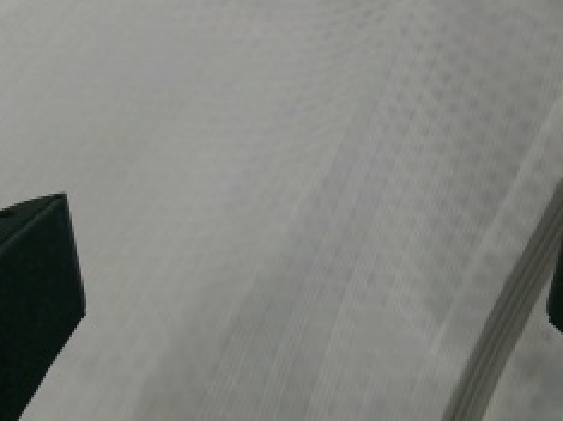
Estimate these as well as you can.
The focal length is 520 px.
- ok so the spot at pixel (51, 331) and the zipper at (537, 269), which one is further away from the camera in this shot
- The more distant is the zipper at (537, 269).
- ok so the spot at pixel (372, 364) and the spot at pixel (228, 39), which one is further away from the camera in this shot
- The more distant is the spot at pixel (228, 39).
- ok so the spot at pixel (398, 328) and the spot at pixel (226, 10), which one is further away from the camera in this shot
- The more distant is the spot at pixel (226, 10).
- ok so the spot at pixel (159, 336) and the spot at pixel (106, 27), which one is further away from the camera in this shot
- The more distant is the spot at pixel (106, 27).
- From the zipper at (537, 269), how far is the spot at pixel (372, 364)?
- Just about 6.2 cm.
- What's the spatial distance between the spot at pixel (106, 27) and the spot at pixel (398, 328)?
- Looks like 16.5 cm.
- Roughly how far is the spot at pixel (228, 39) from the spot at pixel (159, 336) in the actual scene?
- Looks like 12.2 cm.
